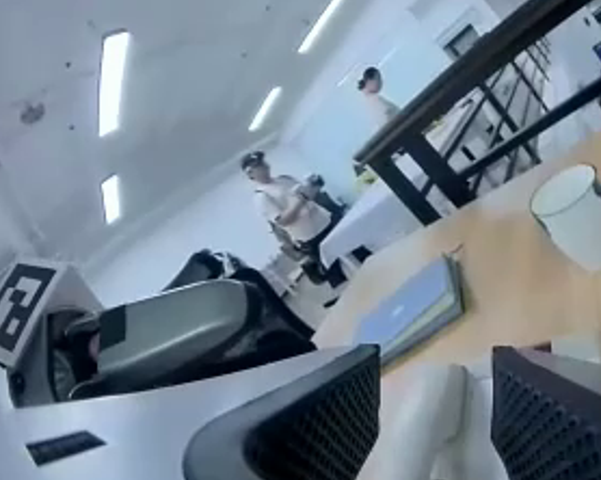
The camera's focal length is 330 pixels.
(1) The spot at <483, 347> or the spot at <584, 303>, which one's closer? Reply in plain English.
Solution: The spot at <584, 303>, I think.
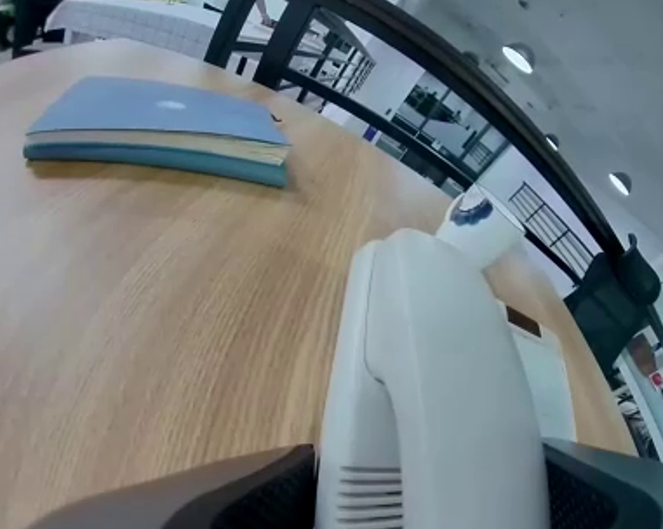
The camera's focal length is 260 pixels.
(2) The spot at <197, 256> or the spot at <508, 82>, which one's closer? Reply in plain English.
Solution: The spot at <197, 256>, I think.
